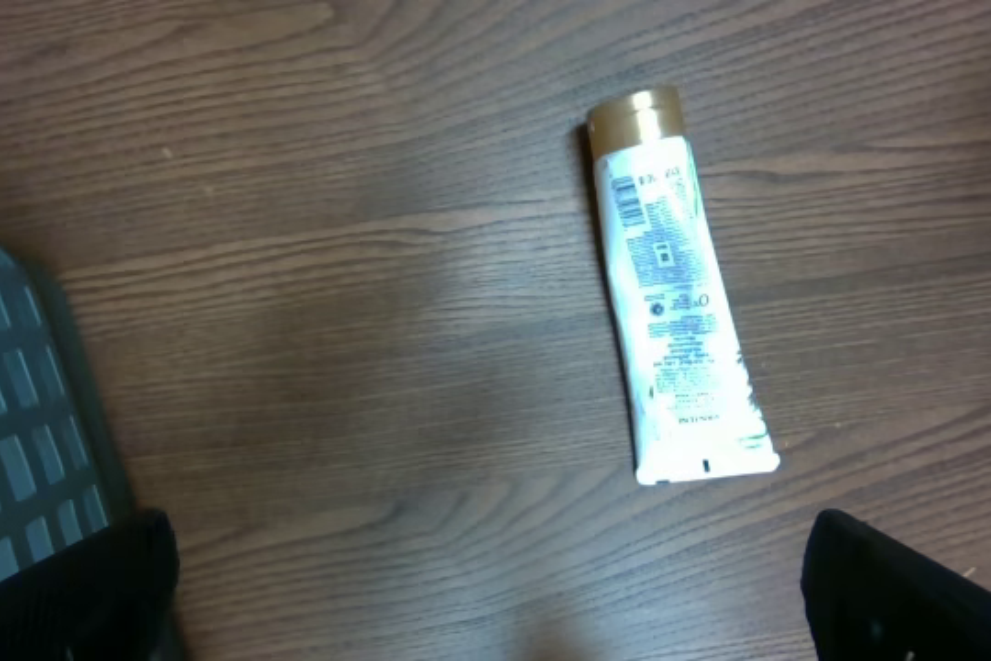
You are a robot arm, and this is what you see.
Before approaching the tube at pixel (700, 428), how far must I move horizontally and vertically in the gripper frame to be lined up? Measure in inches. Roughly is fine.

It's 5 inches to the right and 5 inches down.

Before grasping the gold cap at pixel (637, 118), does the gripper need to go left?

No.

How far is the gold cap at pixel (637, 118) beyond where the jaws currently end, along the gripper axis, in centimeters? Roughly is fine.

Roughly 24 centimeters ahead of the tips.

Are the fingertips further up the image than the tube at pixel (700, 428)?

No.

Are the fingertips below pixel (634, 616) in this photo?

No.

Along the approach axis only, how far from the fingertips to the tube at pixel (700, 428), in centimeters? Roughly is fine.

Approximately 19 centimeters.

